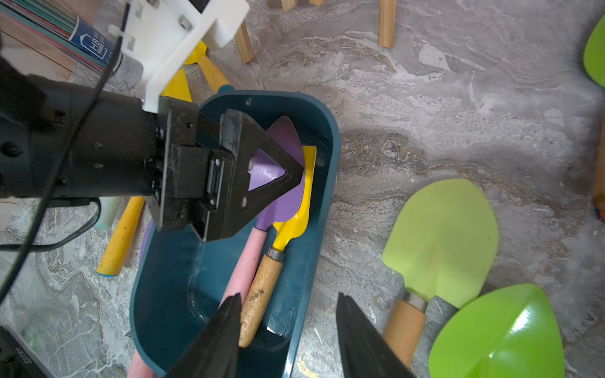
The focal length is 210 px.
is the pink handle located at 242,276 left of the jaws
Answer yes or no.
yes
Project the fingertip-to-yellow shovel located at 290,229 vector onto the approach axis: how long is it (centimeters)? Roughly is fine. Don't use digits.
eleven centimetres
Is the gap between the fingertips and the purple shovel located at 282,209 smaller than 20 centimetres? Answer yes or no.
yes
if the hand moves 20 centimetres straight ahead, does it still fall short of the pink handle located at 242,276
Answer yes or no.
no
